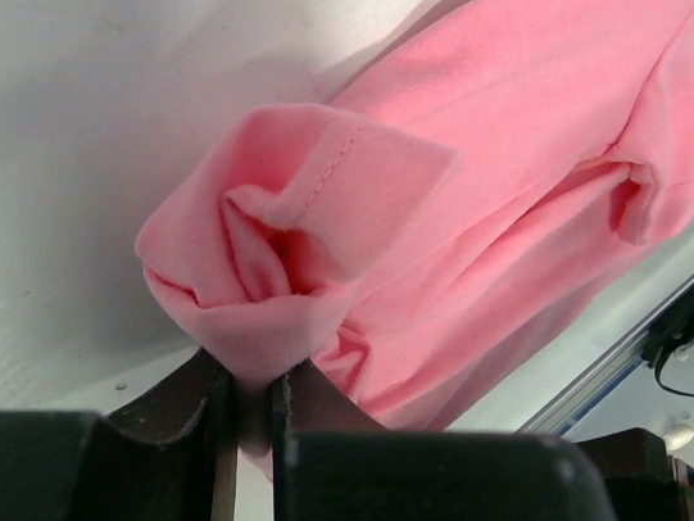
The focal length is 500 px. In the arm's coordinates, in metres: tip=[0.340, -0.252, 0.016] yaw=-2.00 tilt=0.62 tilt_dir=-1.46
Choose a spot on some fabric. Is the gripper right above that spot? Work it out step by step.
Fabric: at (418, 285)
Spot straight below the gripper: (251, 317)
Offset right in the picture ~ 0.062 m
Offset up in the picture ~ -0.005 m (as if seen from straight overhead; perspective puts the point's pixel above the landing spot)
Picture right, in the arm's axes = (cos(yaw), sin(yaw)) = (cos(-2.00), sin(-2.00)) = (-0.416, -0.909)
Picture up, in the arm's axes = (-sin(yaw), cos(yaw)) = (0.909, -0.416)
Move = offset right * picture right + offset up * picture up = 0.062 * (-0.416, -0.909) + (-0.005) * (0.909, -0.416) = (-0.030, -0.054) m
Goal = tip + move = (0.340, -0.252) + (-0.030, -0.054) = (0.310, -0.306) m
Length of the move = sqrt((-0.030)**2 + (-0.054)**2) = 0.062 m
Lined up (within 0.02 m)? 0.062 >= 0.02, so no
